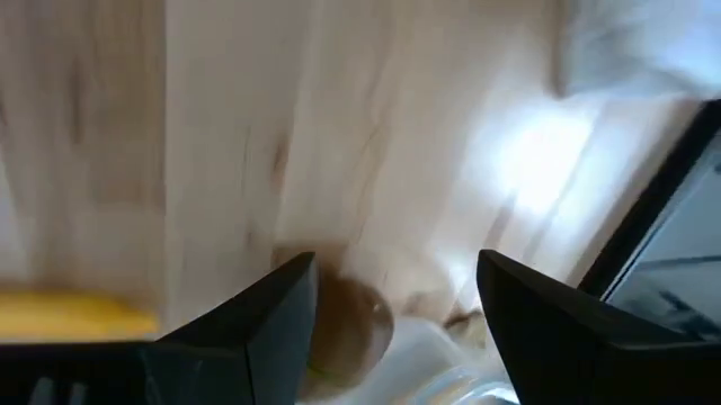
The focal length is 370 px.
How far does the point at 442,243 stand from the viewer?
0.721ft

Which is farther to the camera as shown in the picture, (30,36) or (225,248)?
(225,248)

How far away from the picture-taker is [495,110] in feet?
0.592

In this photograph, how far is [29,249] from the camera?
0.129 metres

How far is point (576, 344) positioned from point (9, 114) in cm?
15.6

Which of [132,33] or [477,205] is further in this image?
[477,205]

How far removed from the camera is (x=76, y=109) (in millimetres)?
112

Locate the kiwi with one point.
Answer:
(350, 327)

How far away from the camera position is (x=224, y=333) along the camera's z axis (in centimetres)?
6.0

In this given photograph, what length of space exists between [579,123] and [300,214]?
0.169 m

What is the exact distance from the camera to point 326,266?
0.191 meters

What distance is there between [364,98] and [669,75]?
140 mm

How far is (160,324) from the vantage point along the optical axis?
0.169 metres

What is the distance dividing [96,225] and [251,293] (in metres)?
0.095

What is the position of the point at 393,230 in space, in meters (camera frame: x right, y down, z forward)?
(0.014, 0.014, 0.197)

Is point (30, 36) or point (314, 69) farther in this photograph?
point (314, 69)

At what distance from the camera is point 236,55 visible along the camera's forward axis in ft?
0.400

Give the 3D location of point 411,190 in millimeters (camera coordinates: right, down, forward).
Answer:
(23, -7, 187)
